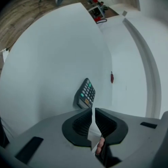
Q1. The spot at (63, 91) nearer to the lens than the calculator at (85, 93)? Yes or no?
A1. Yes

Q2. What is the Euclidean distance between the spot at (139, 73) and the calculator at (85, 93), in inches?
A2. 31

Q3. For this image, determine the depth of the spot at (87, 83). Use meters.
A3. 0.22

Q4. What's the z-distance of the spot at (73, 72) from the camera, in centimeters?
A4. 19

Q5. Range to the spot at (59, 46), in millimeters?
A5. 144

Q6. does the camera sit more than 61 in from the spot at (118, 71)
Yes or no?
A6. No

